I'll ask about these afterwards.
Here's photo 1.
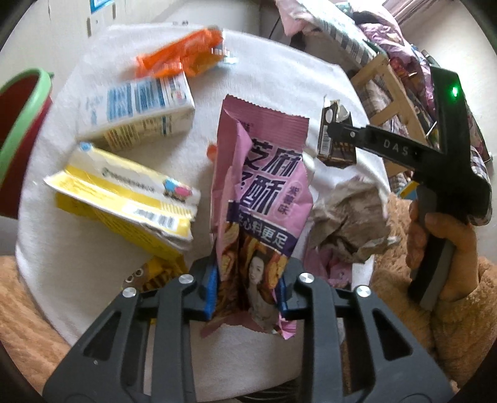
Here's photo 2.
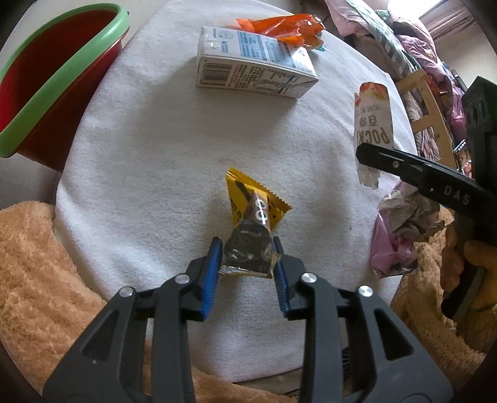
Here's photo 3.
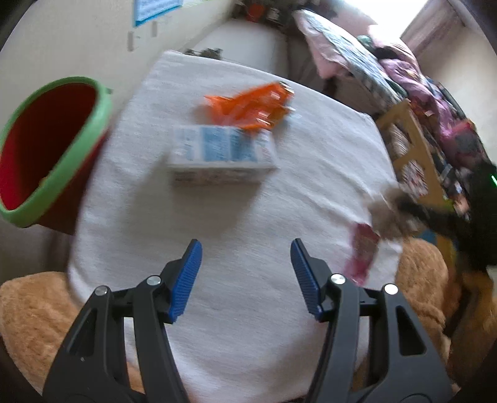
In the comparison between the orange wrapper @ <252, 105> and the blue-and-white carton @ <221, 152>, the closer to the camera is the blue-and-white carton.
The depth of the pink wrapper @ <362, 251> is 23.4 centimeters.
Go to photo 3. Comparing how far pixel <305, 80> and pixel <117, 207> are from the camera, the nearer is pixel <117, 207>.
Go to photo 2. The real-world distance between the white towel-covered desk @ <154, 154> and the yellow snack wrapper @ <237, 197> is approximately 6.9 centimeters.
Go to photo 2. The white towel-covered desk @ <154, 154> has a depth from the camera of 12.6 centimeters.
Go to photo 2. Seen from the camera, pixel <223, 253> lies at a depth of 10.5 centimeters.
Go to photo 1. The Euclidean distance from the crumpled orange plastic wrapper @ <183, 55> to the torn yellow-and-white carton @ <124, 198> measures 15.4 centimeters.
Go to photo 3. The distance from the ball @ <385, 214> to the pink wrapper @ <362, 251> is 8.9 centimeters.
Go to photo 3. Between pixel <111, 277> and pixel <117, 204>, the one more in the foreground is pixel <111, 277>.
